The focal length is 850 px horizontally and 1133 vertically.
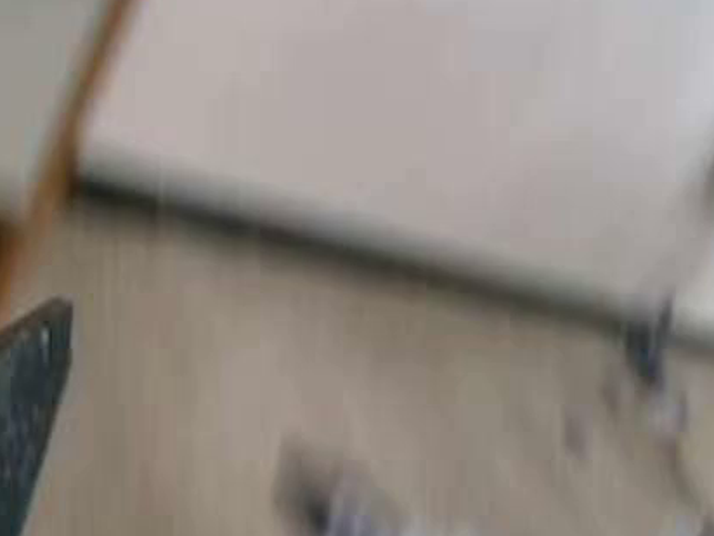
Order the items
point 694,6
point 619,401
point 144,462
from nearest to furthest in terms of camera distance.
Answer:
point 144,462
point 694,6
point 619,401

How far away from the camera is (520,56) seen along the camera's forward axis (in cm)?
114.6

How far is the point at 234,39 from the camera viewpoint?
0.90 metres

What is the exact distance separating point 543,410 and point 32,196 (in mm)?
1142

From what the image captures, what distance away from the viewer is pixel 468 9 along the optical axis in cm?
104.9

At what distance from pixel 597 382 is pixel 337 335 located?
69.6 centimetres

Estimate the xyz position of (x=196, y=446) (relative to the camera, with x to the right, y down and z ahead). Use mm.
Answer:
(-168, 140, 877)

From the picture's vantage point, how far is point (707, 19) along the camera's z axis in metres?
1.28

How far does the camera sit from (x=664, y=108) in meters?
1.36

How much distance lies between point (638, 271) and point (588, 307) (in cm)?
10.5

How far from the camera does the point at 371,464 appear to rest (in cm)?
104.5

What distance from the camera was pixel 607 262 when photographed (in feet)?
5.06

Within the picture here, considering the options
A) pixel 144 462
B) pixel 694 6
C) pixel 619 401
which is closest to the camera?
pixel 144 462

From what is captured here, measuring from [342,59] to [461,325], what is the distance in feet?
1.79

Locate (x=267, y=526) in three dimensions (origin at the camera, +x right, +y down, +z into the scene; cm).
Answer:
(-9.3, 20.1, 87.3)

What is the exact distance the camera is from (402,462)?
3.581ft

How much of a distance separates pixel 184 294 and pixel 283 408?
157mm

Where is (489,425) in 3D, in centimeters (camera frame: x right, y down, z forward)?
(20.2, 18.0, 128.7)

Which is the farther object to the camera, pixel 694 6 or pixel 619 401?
pixel 619 401

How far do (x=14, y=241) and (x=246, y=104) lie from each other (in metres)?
0.50

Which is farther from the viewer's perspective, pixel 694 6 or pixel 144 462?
pixel 694 6

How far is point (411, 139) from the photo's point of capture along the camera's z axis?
113.1cm
